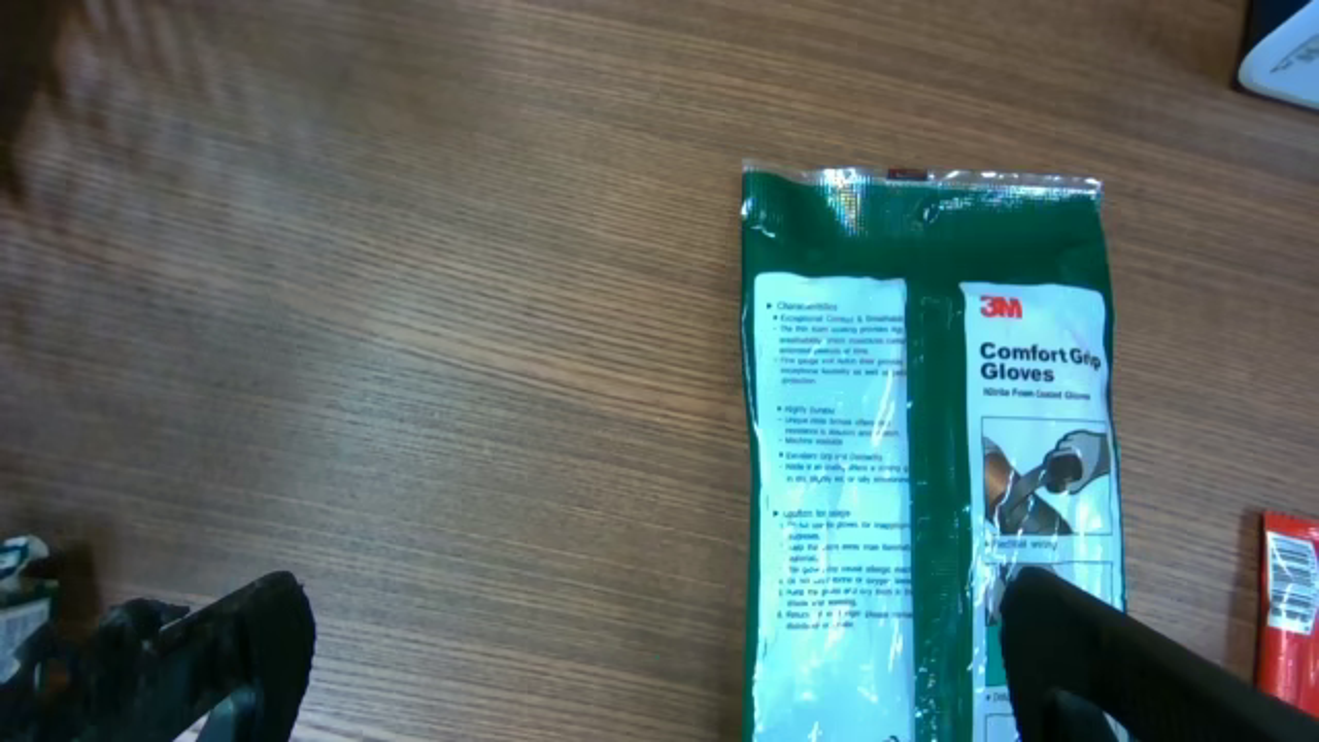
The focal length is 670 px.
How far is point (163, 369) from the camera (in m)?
0.23
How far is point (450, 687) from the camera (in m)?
0.22
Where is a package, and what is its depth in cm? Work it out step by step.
Pixel: (928, 308)
Edges: (753, 454), (1116, 452)
Apparent span = sqrt((1116 - 753)^2 + (454 - 452)^2) = 363 px
Physical span: about 12.7 cm
Depth = focal length * physical span / apparent span = 670 * 12.7 / 363 = 23.4 cm
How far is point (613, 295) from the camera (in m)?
0.24
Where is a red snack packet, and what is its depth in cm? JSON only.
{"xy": [1284, 576], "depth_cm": 23.4}
